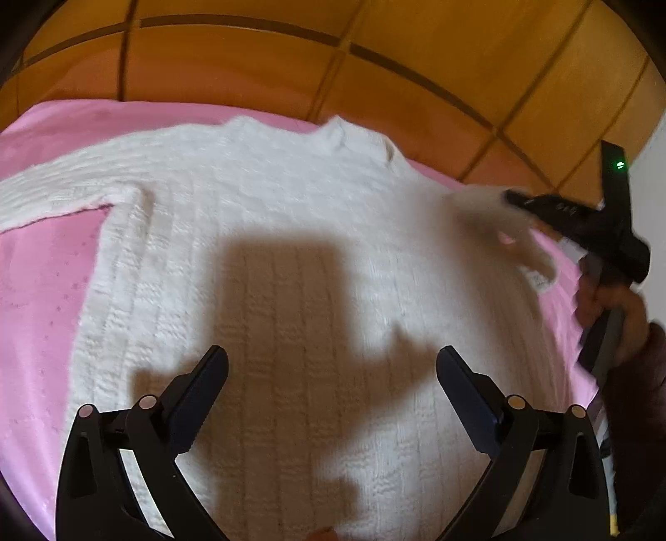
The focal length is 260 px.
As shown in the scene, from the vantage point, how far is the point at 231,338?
4.71 inches

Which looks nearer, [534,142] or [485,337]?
[485,337]

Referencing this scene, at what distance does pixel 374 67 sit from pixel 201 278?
0.44 metres

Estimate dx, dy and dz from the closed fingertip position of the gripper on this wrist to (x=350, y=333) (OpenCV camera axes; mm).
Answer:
(10, -2, 17)

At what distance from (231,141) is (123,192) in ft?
0.40

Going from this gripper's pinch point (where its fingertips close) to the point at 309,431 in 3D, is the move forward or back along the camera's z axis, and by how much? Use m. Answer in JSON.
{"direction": "back", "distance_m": 0.023}

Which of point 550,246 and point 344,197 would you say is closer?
point 344,197

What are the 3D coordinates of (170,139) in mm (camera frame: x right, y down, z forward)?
(-161, -137, 188)

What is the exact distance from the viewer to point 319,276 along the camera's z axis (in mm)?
163

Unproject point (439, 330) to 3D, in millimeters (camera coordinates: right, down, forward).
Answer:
(78, 39, 174)

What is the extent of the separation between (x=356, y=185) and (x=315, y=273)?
0.13 metres

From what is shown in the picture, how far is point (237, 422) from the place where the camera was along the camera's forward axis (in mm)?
98

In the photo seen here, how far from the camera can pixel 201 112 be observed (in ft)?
0.93

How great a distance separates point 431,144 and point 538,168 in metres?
0.40

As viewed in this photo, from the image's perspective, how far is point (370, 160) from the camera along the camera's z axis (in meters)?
0.29

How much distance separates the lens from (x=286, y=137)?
25.1 centimetres

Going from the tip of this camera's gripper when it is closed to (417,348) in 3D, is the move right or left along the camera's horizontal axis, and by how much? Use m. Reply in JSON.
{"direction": "right", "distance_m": 0.056}

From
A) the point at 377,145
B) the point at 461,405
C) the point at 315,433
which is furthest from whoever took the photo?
the point at 377,145

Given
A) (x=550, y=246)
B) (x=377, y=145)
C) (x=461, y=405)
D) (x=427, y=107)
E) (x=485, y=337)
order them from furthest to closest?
(x=550, y=246), (x=427, y=107), (x=377, y=145), (x=485, y=337), (x=461, y=405)

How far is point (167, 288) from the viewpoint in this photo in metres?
0.12

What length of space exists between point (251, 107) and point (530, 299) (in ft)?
1.74

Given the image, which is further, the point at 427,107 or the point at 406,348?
the point at 427,107

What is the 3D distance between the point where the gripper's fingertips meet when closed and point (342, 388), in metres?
0.03

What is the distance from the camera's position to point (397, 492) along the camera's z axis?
3.97 inches

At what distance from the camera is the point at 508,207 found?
0.758 ft

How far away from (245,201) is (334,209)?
2.89 inches

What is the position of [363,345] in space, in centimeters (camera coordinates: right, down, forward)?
(1.7, 4.0, 14.6)
